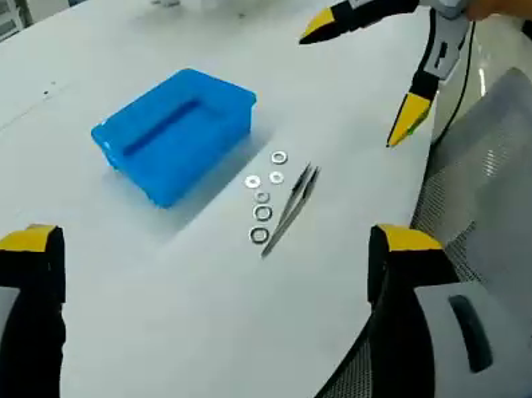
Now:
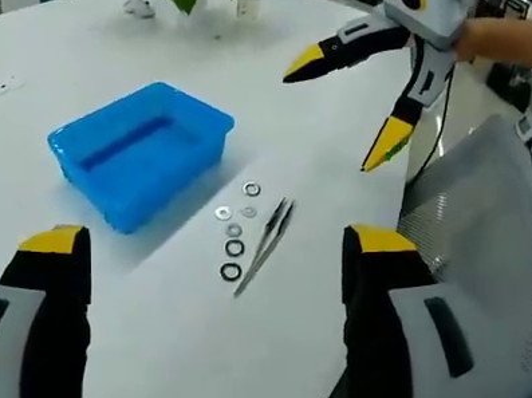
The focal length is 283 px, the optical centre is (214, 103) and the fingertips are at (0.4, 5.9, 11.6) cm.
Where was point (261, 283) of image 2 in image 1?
[288, 245]
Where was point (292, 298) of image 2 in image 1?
[317, 258]
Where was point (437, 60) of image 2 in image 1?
[449, 30]
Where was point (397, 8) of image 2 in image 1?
out of view
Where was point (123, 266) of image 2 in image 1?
[163, 236]
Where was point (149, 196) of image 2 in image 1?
[184, 172]
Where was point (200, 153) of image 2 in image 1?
[228, 128]
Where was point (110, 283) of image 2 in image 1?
[151, 253]
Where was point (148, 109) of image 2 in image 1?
[178, 94]
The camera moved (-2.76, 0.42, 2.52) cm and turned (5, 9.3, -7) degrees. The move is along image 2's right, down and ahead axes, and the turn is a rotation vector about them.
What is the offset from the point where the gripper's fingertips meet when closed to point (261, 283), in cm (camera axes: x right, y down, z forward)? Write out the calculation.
Same point in image 1: (288, 245)
Lens distortion: significant, but it mostly cancels in the depth
Corrected for the turn = (288, 245) rotated by (-5, -9.3, 7) degrees = (223, 279)
Shift in x = 223 − 261 = -38 px
Pixels from centre = 223 − 214 = 9 px
Depth = (focal length × move right − pixels from centre × move ahead) ÷ shift = (283 × (-2.76) − 9 × 2.52) ÷ (-38) = (-781.08 − 22.68) ÷ (-38) = -803.76 ÷ (-38) = 21.2 cm
Right of the camera ≈ 4.1 cm
Down from the camera ≈ 16.0 cm
From the fingertips = (right, down, depth) − fingertips = (4.1, 16.0, 21.2) − (0.4, 5.9, 11.6) = (3.7, 10.1, 9.6) cm
Between the fingers? no
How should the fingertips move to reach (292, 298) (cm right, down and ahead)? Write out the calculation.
Same point in image 1: (317, 258)
Lens distortion: too large to triangulate
Depth by eye ≈ 19.0 cm
Right of the camera ≈ 6.5 cm
Down from the camera ≈ 16.4 cm
From the fingertips = (right, down, depth) − fingertips = (6.5, 16.4, 19.0) − (0.4, 5.9, 11.6) = (6.1, 10.5, 7.4) cm
Between the fingers? no
